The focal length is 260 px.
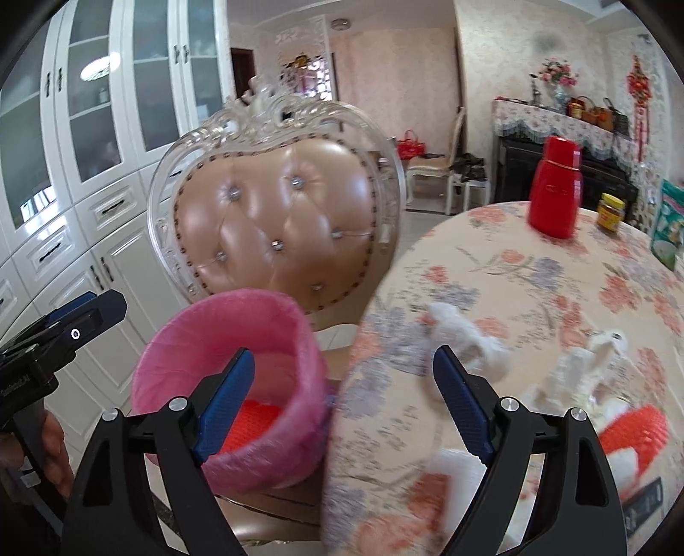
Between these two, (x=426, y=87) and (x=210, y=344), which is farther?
(x=426, y=87)

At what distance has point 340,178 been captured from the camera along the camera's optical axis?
48.3 centimetres

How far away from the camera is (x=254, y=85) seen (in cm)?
40.7

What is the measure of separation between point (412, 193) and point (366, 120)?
2.565 m

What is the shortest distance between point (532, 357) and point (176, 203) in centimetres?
64.5

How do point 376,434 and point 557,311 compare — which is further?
point 557,311

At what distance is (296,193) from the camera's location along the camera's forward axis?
18.55 inches

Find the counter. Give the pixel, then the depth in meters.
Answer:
(535, 278), 0.362 meters

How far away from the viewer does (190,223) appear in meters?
0.457

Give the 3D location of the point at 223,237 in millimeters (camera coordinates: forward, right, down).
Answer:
(475, -236, -89)

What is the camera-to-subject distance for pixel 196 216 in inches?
17.85

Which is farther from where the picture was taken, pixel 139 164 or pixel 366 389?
pixel 139 164

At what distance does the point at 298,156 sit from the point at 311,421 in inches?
17.56

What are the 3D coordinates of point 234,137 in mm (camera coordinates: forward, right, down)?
(444, -222, -296)

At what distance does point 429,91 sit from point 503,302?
3.856 meters

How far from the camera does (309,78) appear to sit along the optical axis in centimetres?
249.4

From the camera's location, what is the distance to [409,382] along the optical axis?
0.253m

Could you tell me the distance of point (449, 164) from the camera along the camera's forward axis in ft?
7.968
